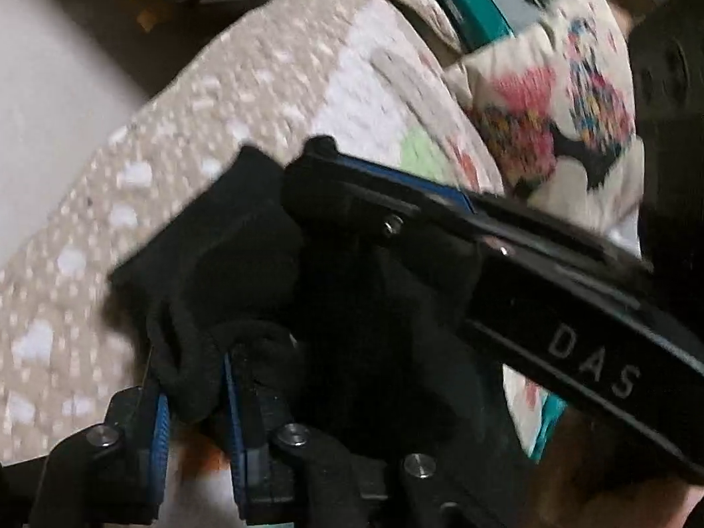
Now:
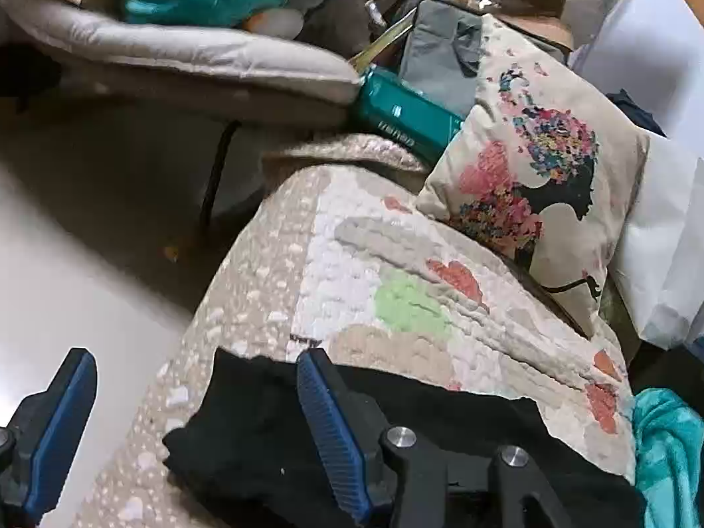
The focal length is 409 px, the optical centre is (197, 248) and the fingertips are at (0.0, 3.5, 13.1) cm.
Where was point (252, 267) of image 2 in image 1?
[266, 47]
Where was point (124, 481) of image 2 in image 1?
[30, 291]
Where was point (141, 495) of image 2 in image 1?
[52, 319]
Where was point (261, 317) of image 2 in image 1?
[272, 107]
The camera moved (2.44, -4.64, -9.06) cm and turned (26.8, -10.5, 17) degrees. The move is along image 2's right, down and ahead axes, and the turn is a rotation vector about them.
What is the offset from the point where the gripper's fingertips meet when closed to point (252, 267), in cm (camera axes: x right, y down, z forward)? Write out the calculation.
Same point in image 1: (266, 47)
Lens distortion: large, but it mostly cancels out here
With the camera's turn undone = (266, 47) rotated by (-26.8, 10.5, -17) degrees = (303, 227)
Parallax in x = 303 - 252 = 51 px
Pixels from centre = 303 - 197 = 106 px
Depth = (focal length * move right - pixels from centre * move ahead) / parallax = (409 * 2.44 - 106 * (-9.06)) / 51 = (997.96 - (-960.36)) / 51 = 1958.32 / 51 = 38.4 cm
Right of the camera = (x - centre x) * depth / focal length = (252 - 197) * 38.4 / 409 = 5.2 cm
Down from the camera = (y - centre y) * depth / focal length = (267 - 248) * 38.4 / 409 = 1.8 cm
Offset = (right, down, depth) - fingertips = (5.2, 1.8, 38.4) - (0.0, 3.5, 13.1) = (5.2, -1.7, 25.3) cm
Between the fingers? no
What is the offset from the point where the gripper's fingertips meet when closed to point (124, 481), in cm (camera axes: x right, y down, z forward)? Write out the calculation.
Same point in image 1: (30, 291)
Lens distortion: too large to triangulate
Depth ~ 22.8 cm
Right of the camera ~ -4.7 cm
Down from the camera ~ 14.9 cm
Offset = (right, down, depth) - fingertips = (-4.7, 14.9, 22.8) - (0.0, 3.5, 13.1) = (-4.7, 11.4, 9.7) cm
Between the fingers? no
